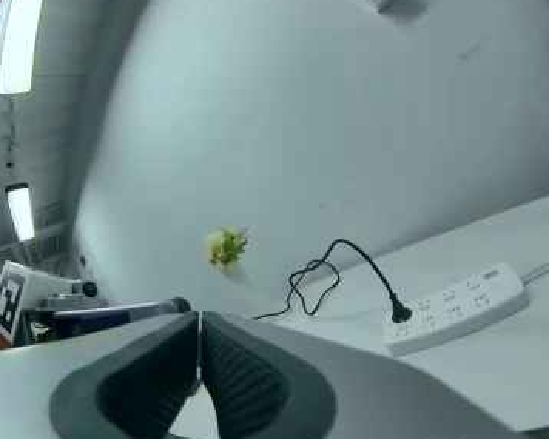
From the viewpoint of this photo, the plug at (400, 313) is 38.9 cm away.
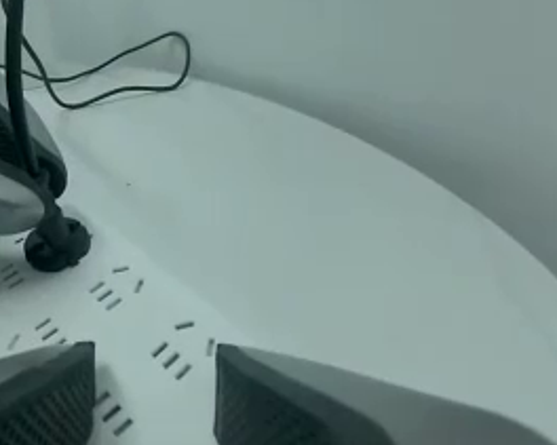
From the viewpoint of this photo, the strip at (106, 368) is 10.7 cm away.
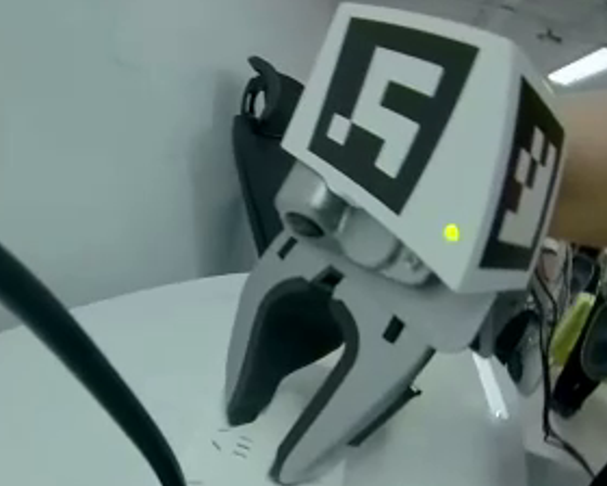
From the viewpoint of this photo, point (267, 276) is 18.4 cm away.
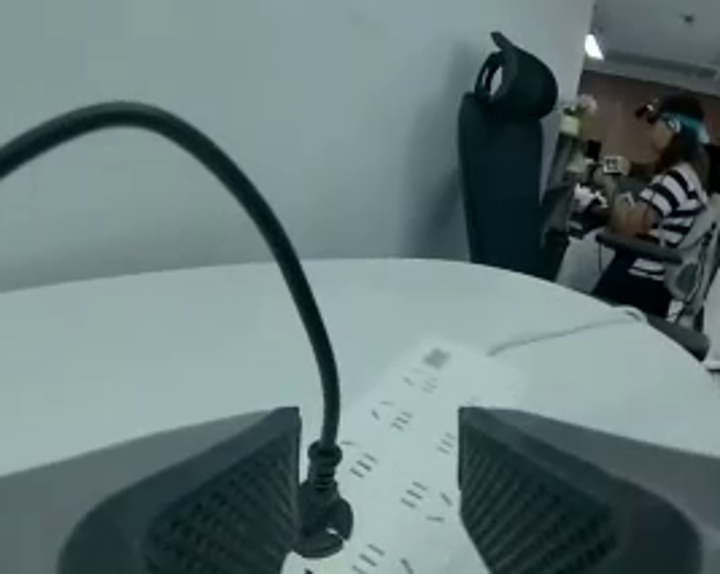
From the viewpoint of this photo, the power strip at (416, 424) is 24.1 cm away.
